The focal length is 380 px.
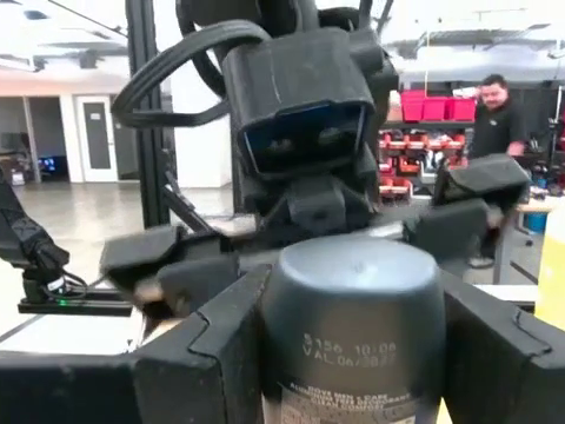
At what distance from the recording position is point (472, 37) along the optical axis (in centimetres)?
455.4

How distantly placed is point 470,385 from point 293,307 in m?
0.04

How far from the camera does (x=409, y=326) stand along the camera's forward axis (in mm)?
67

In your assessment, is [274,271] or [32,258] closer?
[274,271]

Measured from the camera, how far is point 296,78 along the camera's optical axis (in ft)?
0.43

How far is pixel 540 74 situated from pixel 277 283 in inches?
224.67

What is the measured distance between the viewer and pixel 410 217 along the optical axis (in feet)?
0.53

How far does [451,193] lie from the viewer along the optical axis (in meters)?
0.16

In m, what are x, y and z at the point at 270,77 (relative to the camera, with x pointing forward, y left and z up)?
(0.134, 0.004, 0.047)

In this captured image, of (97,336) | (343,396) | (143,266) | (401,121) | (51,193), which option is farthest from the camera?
(51,193)

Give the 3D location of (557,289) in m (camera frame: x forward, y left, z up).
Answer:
(0.465, -0.354, -0.099)

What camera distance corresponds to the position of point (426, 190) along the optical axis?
211.2 cm

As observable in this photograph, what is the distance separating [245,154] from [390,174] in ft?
6.92

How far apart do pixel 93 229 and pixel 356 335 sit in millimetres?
4351

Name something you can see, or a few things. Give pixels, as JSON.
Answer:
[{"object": "person", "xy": [496, 112]}]

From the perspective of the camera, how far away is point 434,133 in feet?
6.96

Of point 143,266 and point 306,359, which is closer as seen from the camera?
point 306,359

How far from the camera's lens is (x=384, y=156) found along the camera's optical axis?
2.16m
